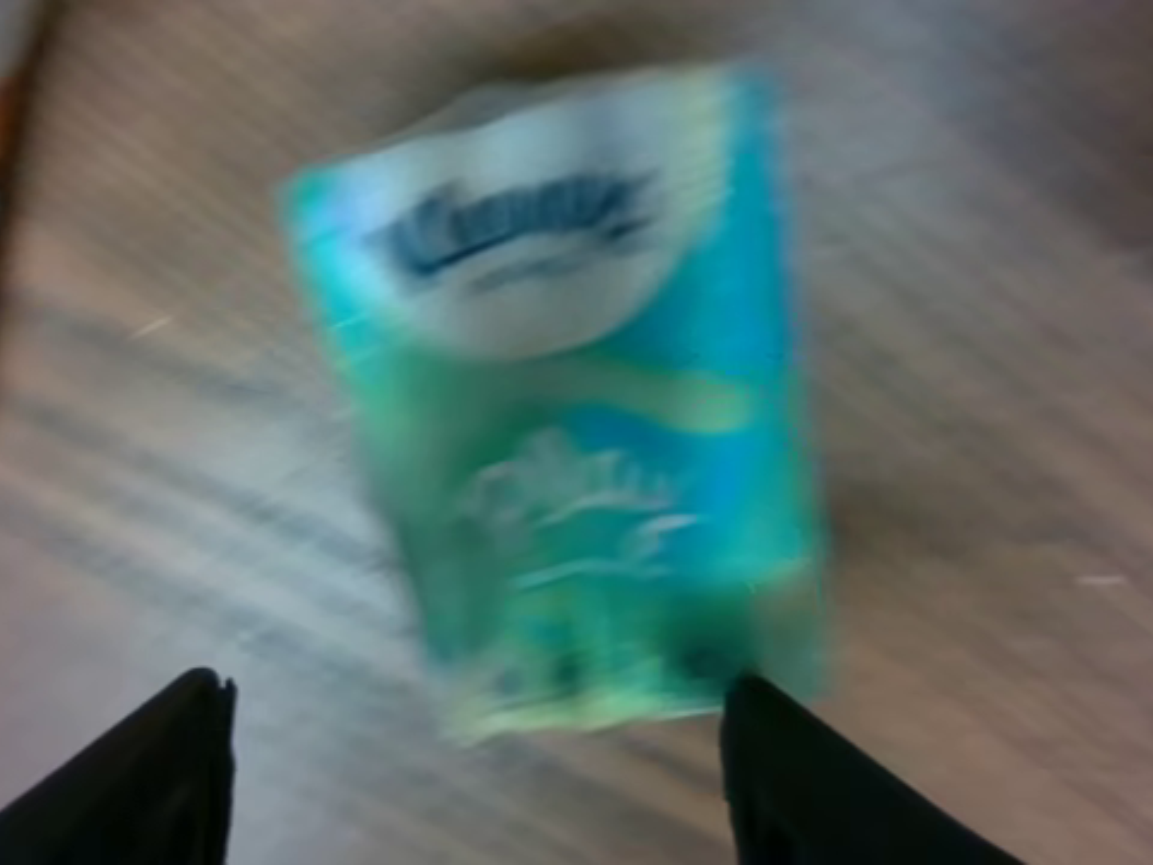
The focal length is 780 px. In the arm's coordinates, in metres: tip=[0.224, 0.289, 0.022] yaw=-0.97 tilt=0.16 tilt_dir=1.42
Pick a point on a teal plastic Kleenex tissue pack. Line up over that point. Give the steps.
Teal plastic Kleenex tissue pack: pixel (539, 251)
Going straight down, the gripper lands at: (500, 691)
Gap right in the picture ≈ 0.004 m
Gap up in the picture ≈ 0.055 m
Picture right, in the arm's axes = (cos(yaw), sin(yaw)) = (cos(-0.97), sin(-0.97)) = (0.565, -0.825)
Picture up, in the arm's axes = (-sin(yaw), cos(yaw)) = (0.825, 0.565)
Move = gap right * picture right + gap up * picture up = 0.004 * (0.565, -0.825) + 0.055 * (0.825, 0.565) = (0.048, 0.028) m
Target = tip + move = (0.224, 0.289) + (0.048, 0.028) = (0.272, 0.317) m
Length of the move = sqrt(0.048^2 + 0.028^2) = 0.056 m
Already lined up (within 0.02 m)? 0.056 >= 0.02, so no
